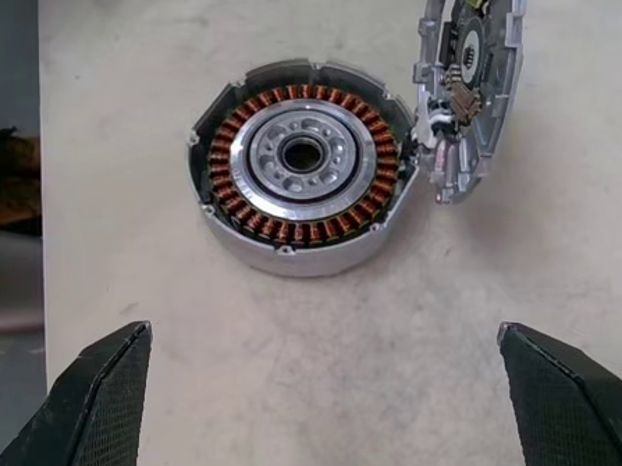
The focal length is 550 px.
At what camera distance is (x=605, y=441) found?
7.3 centimetres

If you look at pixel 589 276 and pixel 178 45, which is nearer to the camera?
pixel 589 276

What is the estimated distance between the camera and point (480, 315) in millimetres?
207

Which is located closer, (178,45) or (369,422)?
(369,422)

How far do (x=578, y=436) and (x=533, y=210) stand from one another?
0.163 metres

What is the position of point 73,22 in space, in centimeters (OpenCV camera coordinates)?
(-12.4, -10.9, 28.1)

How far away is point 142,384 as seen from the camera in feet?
0.306

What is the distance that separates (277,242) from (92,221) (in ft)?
0.266

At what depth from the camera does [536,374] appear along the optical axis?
0.093m

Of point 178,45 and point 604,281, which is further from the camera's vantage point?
point 178,45

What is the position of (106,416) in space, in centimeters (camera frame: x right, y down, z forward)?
(-2.9, 2.6, 7.4)

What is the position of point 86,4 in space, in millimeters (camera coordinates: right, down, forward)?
(-119, -121, 287)

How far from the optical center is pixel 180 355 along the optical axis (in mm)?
196

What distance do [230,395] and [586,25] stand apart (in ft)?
0.793

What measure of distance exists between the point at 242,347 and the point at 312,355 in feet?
0.084

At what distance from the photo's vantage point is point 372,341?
20.1 cm

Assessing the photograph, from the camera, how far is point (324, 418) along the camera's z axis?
0.615 feet

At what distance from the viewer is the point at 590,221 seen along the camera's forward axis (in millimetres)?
228

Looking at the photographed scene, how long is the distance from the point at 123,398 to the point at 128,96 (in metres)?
0.204

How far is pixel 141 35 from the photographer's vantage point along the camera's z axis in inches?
10.87

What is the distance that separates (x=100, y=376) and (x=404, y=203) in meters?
0.155
